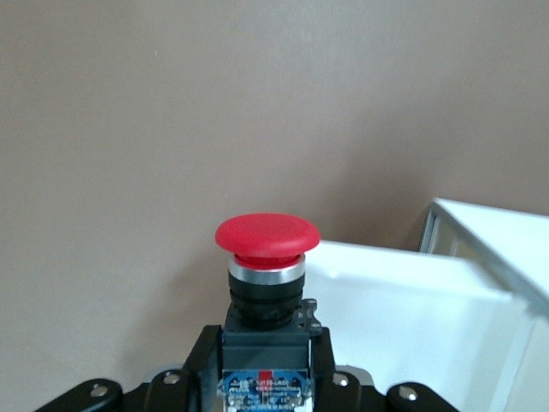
farther from camera: the spot at (250, 14) or the button seen at (268, 236)? the spot at (250, 14)
am i right that the spot at (170, 348) is further from camera than the spot at (265, 202)
(Y/N) Y
If I'm looking through this camera, how far away is the spot at (357, 39)? Answer in centimeters. 38.1 cm
Tell me the distance from the viewpoint to the spot at (107, 250). Answer in centimeters. 47.8 cm
